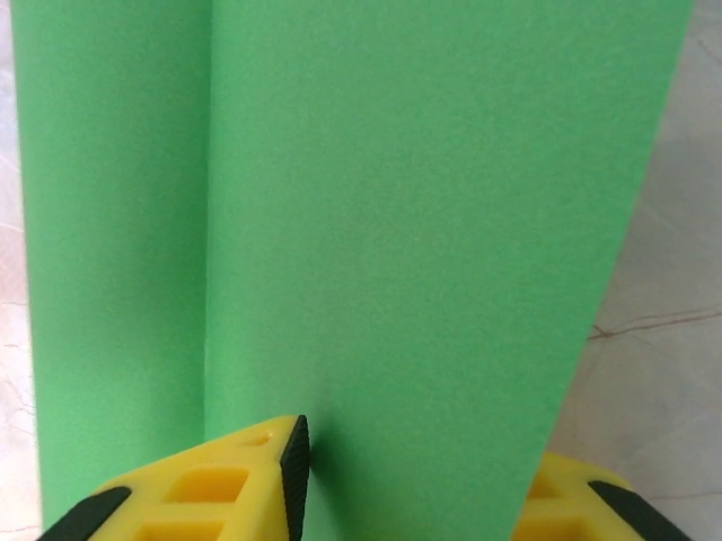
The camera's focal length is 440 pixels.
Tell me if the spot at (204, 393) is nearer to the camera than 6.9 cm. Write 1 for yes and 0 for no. 0
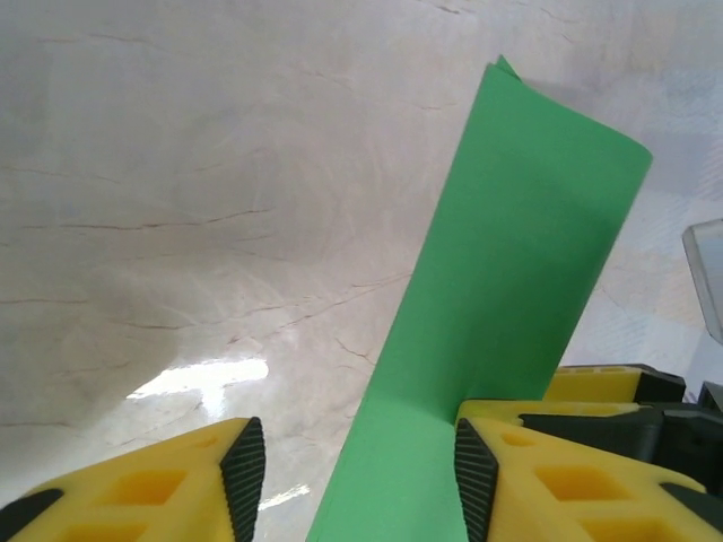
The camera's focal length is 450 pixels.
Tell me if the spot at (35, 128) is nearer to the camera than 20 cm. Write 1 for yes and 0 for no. 1
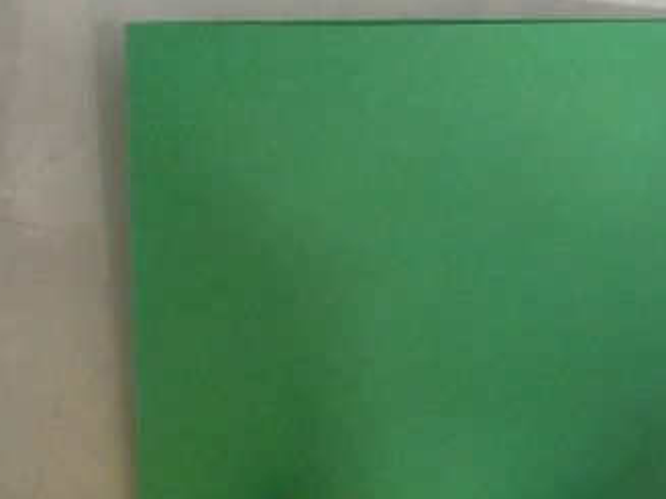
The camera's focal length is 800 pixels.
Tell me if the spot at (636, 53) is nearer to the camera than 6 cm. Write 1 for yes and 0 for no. 0
